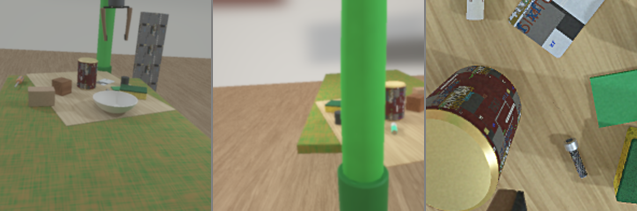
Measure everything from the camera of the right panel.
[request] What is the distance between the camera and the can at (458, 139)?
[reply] 0.210 meters
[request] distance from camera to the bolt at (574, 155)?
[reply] 0.318 meters
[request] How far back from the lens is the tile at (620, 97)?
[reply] 0.299 meters
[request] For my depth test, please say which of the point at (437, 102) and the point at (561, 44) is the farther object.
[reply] the point at (561, 44)
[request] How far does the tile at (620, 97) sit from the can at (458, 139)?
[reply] 0.151 meters
